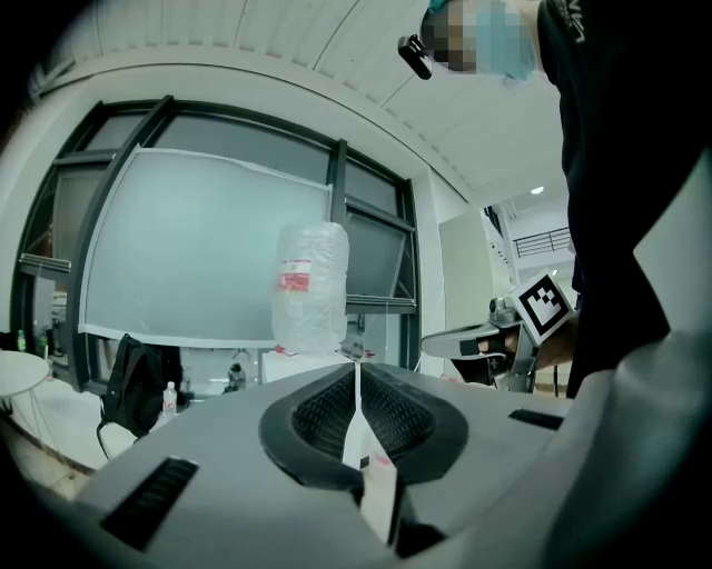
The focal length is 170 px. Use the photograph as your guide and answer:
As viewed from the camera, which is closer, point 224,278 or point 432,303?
point 224,278

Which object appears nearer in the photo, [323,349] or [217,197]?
[323,349]

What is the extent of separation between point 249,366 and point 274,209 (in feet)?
3.838

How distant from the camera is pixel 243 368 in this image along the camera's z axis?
101.6cm

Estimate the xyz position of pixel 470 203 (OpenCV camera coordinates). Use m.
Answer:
(1.942, -1.385, 2.373)

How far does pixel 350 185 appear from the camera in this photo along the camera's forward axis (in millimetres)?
1620

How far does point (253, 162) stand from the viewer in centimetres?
101.6

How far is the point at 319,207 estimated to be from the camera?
1296mm

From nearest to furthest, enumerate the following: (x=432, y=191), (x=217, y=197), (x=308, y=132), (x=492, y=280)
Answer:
(x=217, y=197), (x=492, y=280), (x=308, y=132), (x=432, y=191)

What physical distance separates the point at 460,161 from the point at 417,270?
179.2cm

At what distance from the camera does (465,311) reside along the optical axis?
1.260m

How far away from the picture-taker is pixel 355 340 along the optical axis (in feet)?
6.685

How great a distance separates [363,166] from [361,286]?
1.399 meters

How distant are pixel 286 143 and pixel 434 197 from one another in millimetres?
1622

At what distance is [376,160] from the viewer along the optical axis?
168.7cm

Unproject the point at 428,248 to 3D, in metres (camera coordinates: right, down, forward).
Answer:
(0.758, -0.383, 1.642)

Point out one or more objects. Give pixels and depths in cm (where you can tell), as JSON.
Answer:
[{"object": "thin white packet", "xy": [373, 477]}, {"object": "bottle", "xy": [309, 282], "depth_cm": 52.1}]

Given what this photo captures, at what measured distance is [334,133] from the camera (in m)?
1.338
